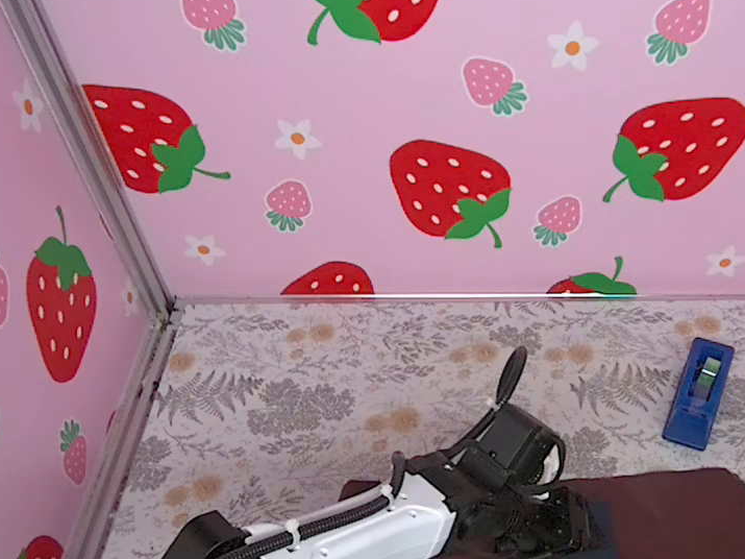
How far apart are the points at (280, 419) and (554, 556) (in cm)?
50.2
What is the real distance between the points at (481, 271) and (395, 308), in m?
0.153
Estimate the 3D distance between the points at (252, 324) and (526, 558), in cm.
65.3
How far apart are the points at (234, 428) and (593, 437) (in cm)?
50.9
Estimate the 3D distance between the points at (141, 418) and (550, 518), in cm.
66.7
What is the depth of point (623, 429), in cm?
108.6
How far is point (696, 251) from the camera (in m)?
1.220
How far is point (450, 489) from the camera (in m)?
0.640
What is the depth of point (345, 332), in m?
1.202
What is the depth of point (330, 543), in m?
0.529
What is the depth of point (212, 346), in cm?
118.4
